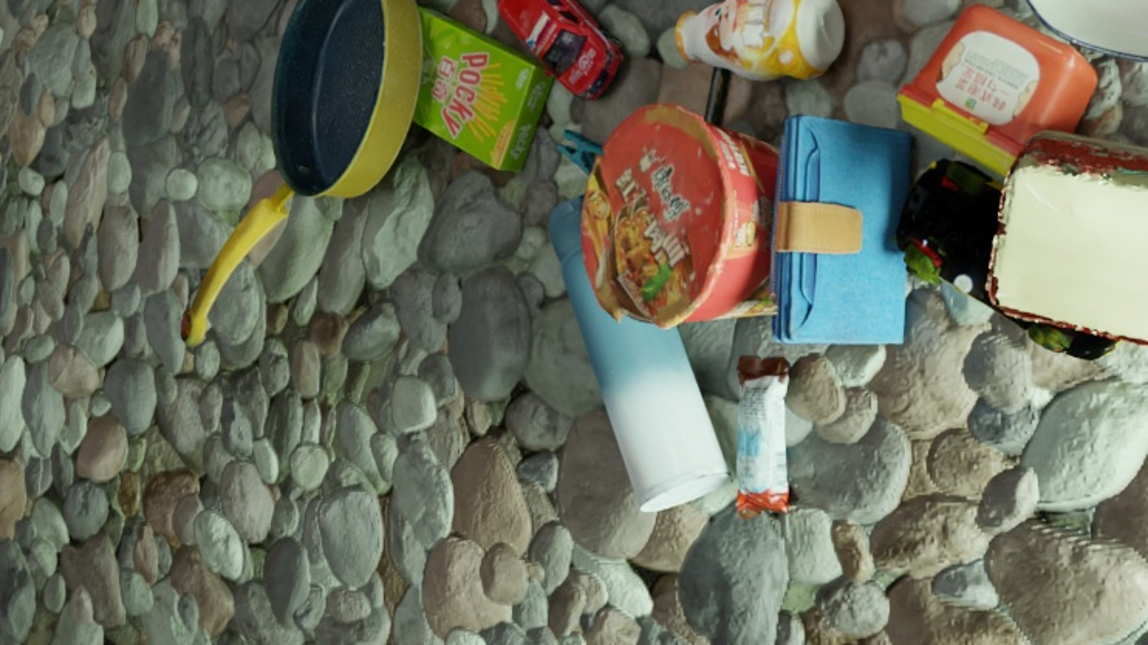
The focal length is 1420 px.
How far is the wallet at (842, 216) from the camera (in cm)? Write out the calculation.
Endpoints: (845, 121), (837, 346)
True size ≈ 13.3 cm
Size in the image = √((845 − 837)² + (346 − 121)²) = 225 px
Depth = focal length × true size ÷ size in the image = 1420 × 13.3 ÷ 225 = 83.9 cm
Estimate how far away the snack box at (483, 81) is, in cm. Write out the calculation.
Endpoints: (419, 16), (554, 81)
True size ≈ 11.7 cm
Size in the image = √((554 − 419)² + (81 − 16)²) = 150 px
Depth = focal length × true size ÷ size in the image = 1420 × 11.7 ÷ 150 = 110.8 cm
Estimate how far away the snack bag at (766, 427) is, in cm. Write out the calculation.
Endpoints: (761, 358), (762, 512)
True size ≈ 9.9 cm
Size in the image = √((762 − 761)² + (512 − 358)²) = 154 px
Depth = focal length × true size ÷ size in the image = 1420 × 9.9 ÷ 154 = 91.3 cm
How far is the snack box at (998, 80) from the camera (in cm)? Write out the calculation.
Endpoints: (934, 50), (1074, 131)
True size ≈ 9.1 cm
Size in the image = √((1074 − 934)² + (131 − 50)²) = 162 px
Depth = focal length × true size ÷ size in the image = 1420 × 9.1 ÷ 162 = 79.8 cm
